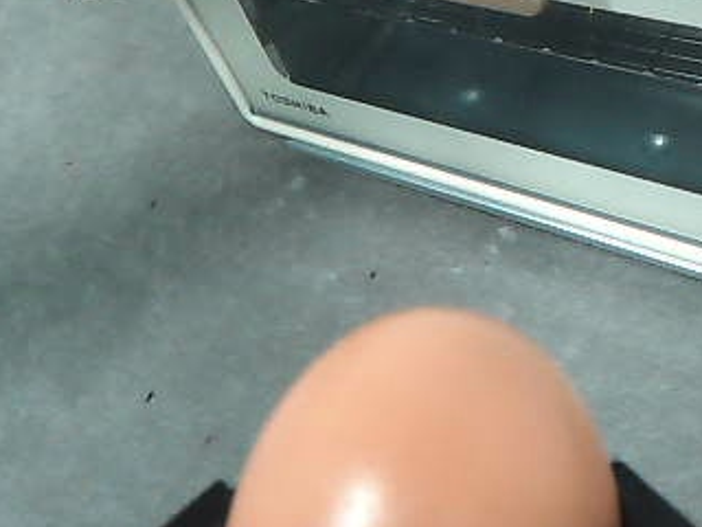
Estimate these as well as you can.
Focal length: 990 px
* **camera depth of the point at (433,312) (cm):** 10.9
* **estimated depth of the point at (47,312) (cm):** 54.1
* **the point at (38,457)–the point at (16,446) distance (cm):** 1.6
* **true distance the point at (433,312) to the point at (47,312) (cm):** 46.5
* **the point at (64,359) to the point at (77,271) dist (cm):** 5.6
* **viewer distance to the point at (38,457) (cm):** 48.8
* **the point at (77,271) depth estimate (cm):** 55.2
